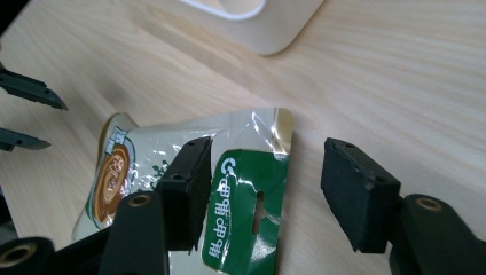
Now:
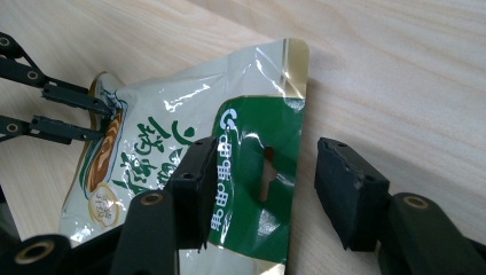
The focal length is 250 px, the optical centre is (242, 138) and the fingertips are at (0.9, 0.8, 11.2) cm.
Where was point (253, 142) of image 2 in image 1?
[248, 188]
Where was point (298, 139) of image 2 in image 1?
[283, 186]
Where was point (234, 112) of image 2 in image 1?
[233, 161]
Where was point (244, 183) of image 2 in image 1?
[240, 219]
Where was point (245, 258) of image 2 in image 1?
out of view
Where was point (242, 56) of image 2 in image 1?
[241, 116]
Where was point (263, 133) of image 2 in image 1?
[256, 180]
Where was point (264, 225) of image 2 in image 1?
[256, 252]
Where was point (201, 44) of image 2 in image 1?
[204, 97]
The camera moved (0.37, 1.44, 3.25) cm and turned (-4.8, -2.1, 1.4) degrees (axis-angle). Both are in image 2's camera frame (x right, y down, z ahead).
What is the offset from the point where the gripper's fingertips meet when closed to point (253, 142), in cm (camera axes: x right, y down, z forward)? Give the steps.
Match in image 1: (248, 188)
Lens distortion: small
Without the rotation = (248, 188) rotated by (4.8, 2.1, -1.4) degrees = (258, 166)
Parallax in y = 166 - 142 = 24 px
Pixels from centre = 166 - 138 = 28 px
Depth = (focal length · move down - pixels from centre · move ahead) / parallax = (250 · 1.44 - 28 · 3.25) / 24 = (360 - 91) / 24 = 269 / 24 = 11.2 cm
Right of the camera = (x - centre x) · depth / focal length = (253 - 242) · 11.2 / 250 = 0.5 cm
Down from the camera = (y - centre y) · depth / focal length = (142 - 138) · 11.2 / 250 = 0.2 cm
From the fingertips = (right, down, depth) - fingertips = (0.5, 0.2, 11.2) - (0.9, 0.8, 11.2) = (-0.4, -0.6, 0.0) cm
Is that point where the fingertips would close? yes
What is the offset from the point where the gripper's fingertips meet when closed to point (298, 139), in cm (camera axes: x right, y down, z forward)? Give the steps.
Match in image 1: (283, 186)
Lens distortion: small
Without the rotation = (283, 186) rotated by (4.8, 2.1, -1.4) degrees = (293, 164)
Parallax in y = 164 - 139 = 25 px
Pixels from centre = 164 - 138 = 26 px
Depth = (focal length · move down - pixels from centre · move ahead) / parallax = (250 · 1.44 - 26 · 3.25) / 25 = (360 - 84.5) / 25 = 275.5 / 25 = 11.0 cm
Right of the camera = (x - centre x) · depth / focal length = (298 - 242) · 11.0 / 250 = 2.5 cm
Down from the camera = (y - centre y) · depth / focal length = (139 - 138) · 11.0 / 250 = 0.0 cm
From the fingertips = (right, down, depth) - fingertips = (2.5, 0.0, 11.0) - (0.9, 0.8, 11.2) = (1.6, -0.8, -0.2) cm
Is that point where the fingertips would close? yes
